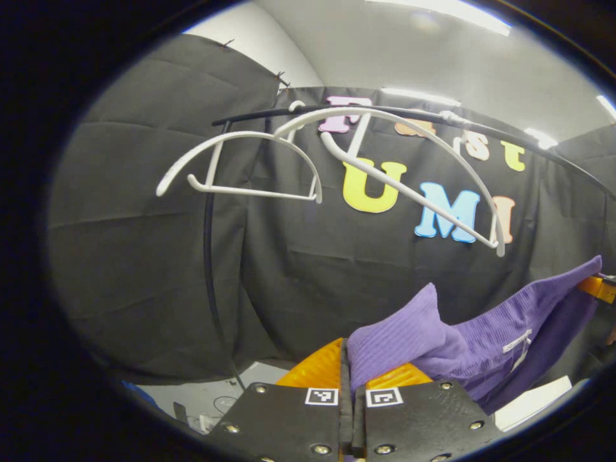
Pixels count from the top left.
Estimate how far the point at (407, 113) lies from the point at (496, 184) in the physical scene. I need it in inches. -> about 42.4in
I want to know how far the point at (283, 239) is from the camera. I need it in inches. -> about 42.1in
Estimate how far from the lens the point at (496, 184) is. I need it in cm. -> about 78.7cm
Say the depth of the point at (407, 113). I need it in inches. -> about 9.8in
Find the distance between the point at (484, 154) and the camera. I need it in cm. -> about 81.5cm
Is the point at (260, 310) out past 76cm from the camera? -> yes
